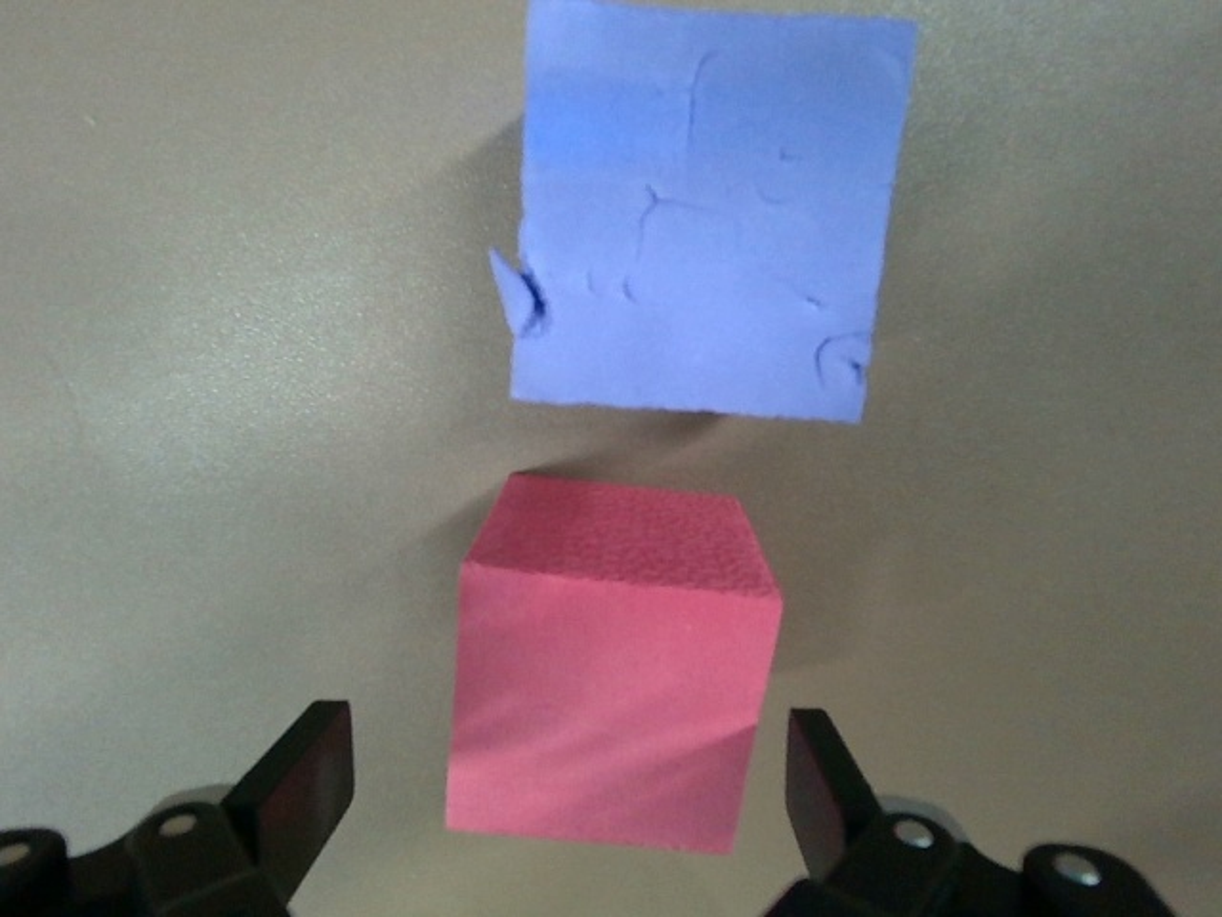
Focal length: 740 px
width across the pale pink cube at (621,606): 5.8 centimetres
